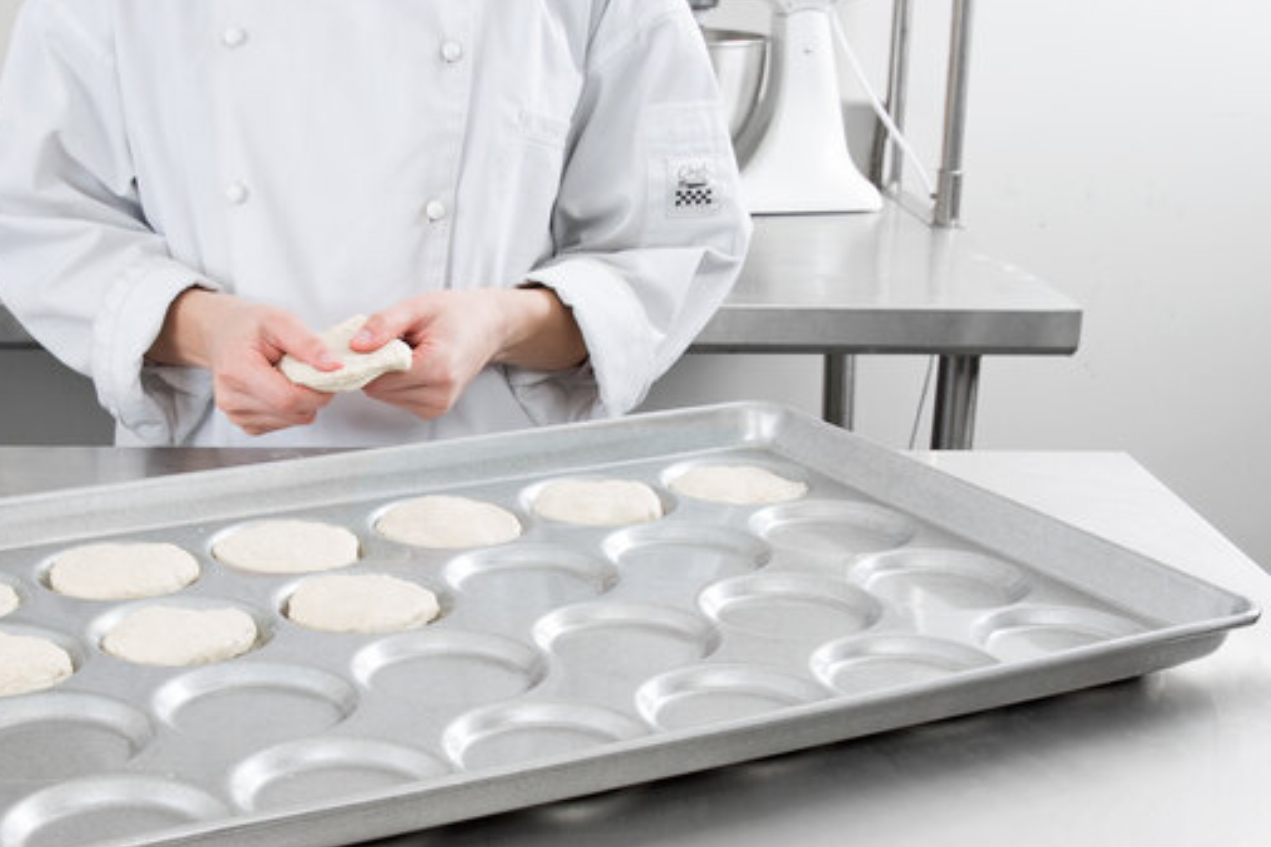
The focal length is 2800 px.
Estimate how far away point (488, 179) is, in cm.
199.9
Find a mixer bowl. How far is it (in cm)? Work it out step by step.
Pixel: (739, 76)
Edges: (734, 28), (739, 159)
Apparent size = √((739 − 734)² + (159 − 28)²) = 131 px
Physical size ≈ 13.5 cm
Distance from the camera = focal length × physical size / apparent size = 2800 × 13.5 / 131 = 288.5 cm
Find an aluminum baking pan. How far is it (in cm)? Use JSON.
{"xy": [501, 637], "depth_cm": 149.9}
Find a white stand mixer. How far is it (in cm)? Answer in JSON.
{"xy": [800, 31], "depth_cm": 286.1}
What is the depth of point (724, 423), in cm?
181.3
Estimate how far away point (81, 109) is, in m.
1.981
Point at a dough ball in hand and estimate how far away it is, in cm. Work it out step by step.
Pixel: (347, 360)
Edges: (282, 373), (410, 350)
Apparent size = √((410 − 282)² + (373 − 350)²) = 130 px
Physical size ≈ 8.0 cm
Distance from the camera = focal length × physical size / apparent size = 2800 × 8.0 / 130 = 172.3 cm
